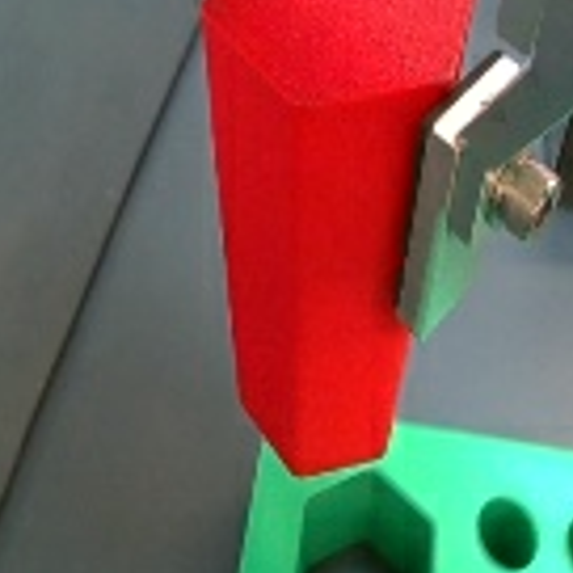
less depth (pixel (528, 558) vs pixel (44, 558)) = Pixel (528, 558).
pixel (233, 6) depth value = 119 mm.
pixel (145, 23) to pixel (44, 558) dist = 262 mm.
